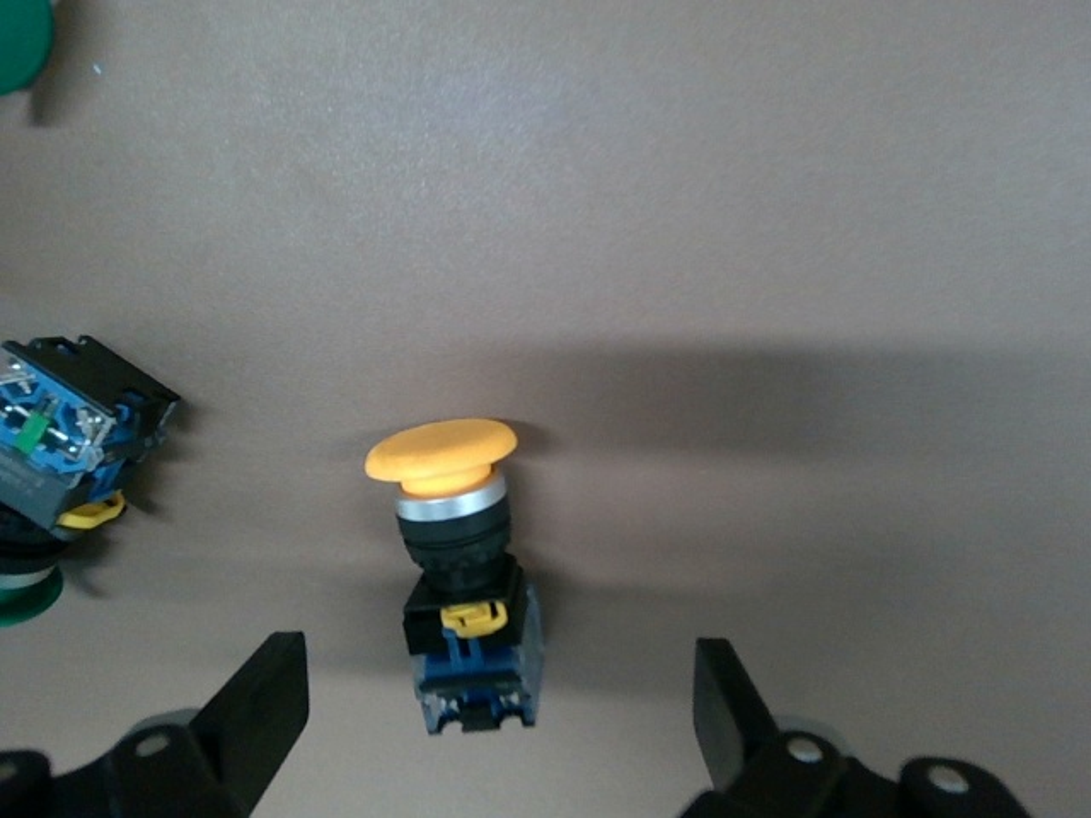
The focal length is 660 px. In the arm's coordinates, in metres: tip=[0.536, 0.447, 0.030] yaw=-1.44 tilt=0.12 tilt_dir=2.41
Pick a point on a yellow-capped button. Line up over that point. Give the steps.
Yellow-capped button: at (445, 459)
Going straight down, the gripper lands at: (508, 643)
Gap right in the picture ≈ -0.014 m
Gap up in the picture ≈ 0.048 m
Picture right, in the arm's axes = (cos(yaw), sin(yaw)) = (cos(-1.44), sin(-1.44)) = (0.130, -0.991)
Picture up, in the arm's axes = (-sin(yaw), cos(yaw)) = (0.991, 0.130)
Move = gap right * picture right + gap up * picture up = -0.014 * (0.130, -0.991) + 0.048 * (0.991, 0.130) = (0.046, 0.020) m
Target = tip + move = (0.536, 0.447) + (0.046, 0.020) = (0.582, 0.467) m
Length of the move = sqrt(0.046^2 + 0.020^2) = 0.050 m
Lined up before the move (within 0.02 m)? 0.050 >= 0.02, so no
